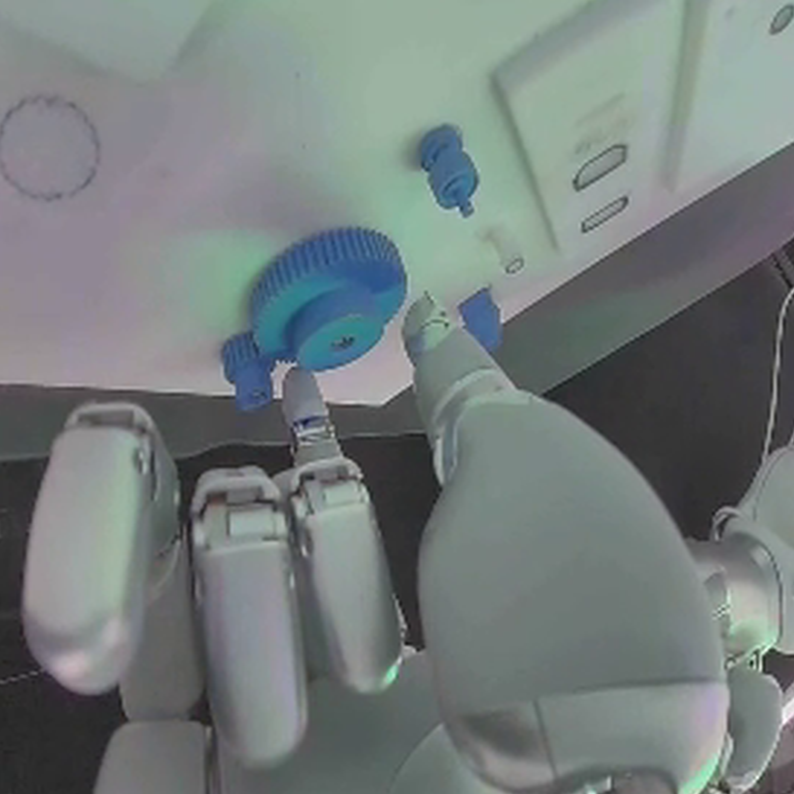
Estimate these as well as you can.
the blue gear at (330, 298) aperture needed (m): 0.06
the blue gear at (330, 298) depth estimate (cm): 13
